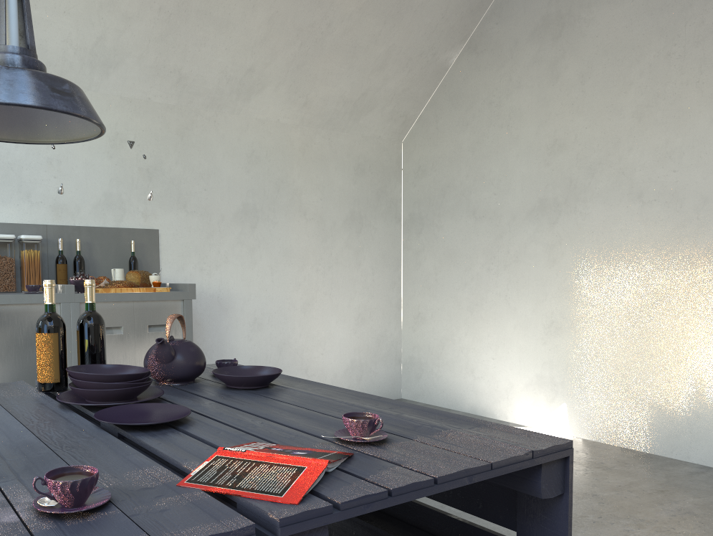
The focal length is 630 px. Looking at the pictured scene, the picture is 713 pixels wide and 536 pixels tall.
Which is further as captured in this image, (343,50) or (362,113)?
(362,113)

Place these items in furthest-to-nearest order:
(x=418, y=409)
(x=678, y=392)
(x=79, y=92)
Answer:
1. (x=678, y=392)
2. (x=418, y=409)
3. (x=79, y=92)

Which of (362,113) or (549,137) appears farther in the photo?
(362,113)

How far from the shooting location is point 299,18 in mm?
4449

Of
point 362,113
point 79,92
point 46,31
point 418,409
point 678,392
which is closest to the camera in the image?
point 79,92

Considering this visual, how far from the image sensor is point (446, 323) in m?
5.51

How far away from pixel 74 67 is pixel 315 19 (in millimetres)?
1683

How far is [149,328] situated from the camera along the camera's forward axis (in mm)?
3741

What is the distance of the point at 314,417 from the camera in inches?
61.4

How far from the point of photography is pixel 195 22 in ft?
13.4

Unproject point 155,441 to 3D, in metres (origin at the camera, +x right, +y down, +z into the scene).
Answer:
(-0.44, 0.37, 1.29)

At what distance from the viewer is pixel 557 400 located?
4725 millimetres

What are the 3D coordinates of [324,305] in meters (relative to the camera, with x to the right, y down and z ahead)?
(-0.27, 0.32, 5.31)

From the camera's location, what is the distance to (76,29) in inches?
146

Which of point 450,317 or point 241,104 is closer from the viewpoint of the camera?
point 241,104

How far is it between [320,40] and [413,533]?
150 inches

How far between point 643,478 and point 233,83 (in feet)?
11.9

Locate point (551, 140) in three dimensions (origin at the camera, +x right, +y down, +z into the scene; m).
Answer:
(1.39, -0.90, 4.81)

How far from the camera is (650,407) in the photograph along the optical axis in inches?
167

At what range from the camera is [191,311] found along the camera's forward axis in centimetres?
388

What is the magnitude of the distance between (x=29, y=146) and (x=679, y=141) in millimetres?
4003

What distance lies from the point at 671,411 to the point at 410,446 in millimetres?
3425

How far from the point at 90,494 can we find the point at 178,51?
3.76 meters
